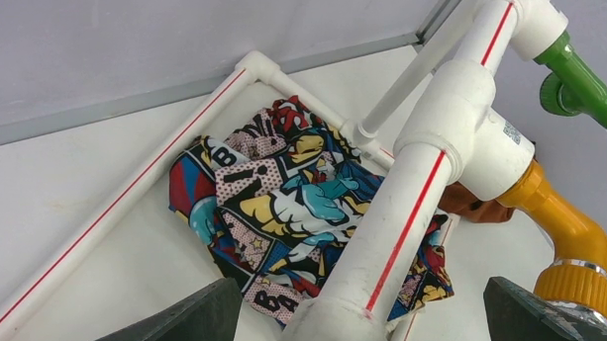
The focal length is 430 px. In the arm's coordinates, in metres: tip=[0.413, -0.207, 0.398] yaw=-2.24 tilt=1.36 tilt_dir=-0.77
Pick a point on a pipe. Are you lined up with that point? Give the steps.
Pipe: at (364, 283)
Spot straight below the gripper: (361, 283)
Offset right in the image ~ -0.003 m
Offset up in the image ~ -0.002 m
Image right, in the arm's axes = (cos(yaw), sin(yaw)) = (cos(-2.24), sin(-2.24)) = (-0.620, -0.784)
Image up, in the arm's axes = (-sin(yaw), cos(yaw)) = (0.784, -0.620)
Move = offset right * image right + offset up * image up = -0.003 * (-0.620, -0.784) + (-0.002) * (0.784, -0.620) = (0.000, 0.004) m
Goal = tip + move = (0.413, -0.207) + (0.000, 0.004) = (0.413, -0.203) m
Length of the move = sqrt(0.000**2 + 0.004**2) = 0.004 m
Lined up (within 0.02 m)? 0.004 < 0.02, so yes
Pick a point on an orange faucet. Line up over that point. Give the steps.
Orange faucet: at (595, 258)
Spot straight below the gripper: (361, 283)
Offset right in the image ~ 0.132 m
Offset up in the image ~ 0.033 m
Image right, in the arm's axes = (cos(yaw), sin(yaw)) = (cos(-2.24), sin(-2.24)) = (-0.620, -0.784)
Image up, in the arm's axes = (-sin(yaw), cos(yaw)) = (0.784, -0.620)
Move = offset right * image right + offset up * image up = 0.132 * (-0.620, -0.784) + 0.033 * (0.784, -0.620) = (-0.056, -0.124) m
Goal = tip + move = (0.413, -0.207) + (-0.056, -0.124) = (0.357, -0.331) m
Length of the move = sqrt((-0.056)**2 + (-0.124)**2) = 0.136 m
Lined up to begin with (within 0.02 m)? 0.136 >= 0.02, so no
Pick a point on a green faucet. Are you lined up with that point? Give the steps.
Green faucet: at (574, 91)
Spot straight below the gripper: (361, 283)
Offset right in the image ~ 0.184 m
Offset up in the image ~ 0.182 m
Image right, in the arm's axes = (cos(yaw), sin(yaw)) = (cos(-2.24), sin(-2.24)) = (-0.620, -0.784)
Image up, in the arm's axes = (-sin(yaw), cos(yaw)) = (0.784, -0.620)
Move = offset right * image right + offset up * image up = 0.184 * (-0.620, -0.784) + 0.182 * (0.784, -0.620) = (0.029, -0.257) m
Goal = tip + move = (0.413, -0.207) + (0.029, -0.257) = (0.442, -0.464) m
Length of the move = sqrt(0.029**2 + (-0.257)**2) = 0.259 m
Lined up (within 0.02 m)? 0.259 >= 0.02, so no
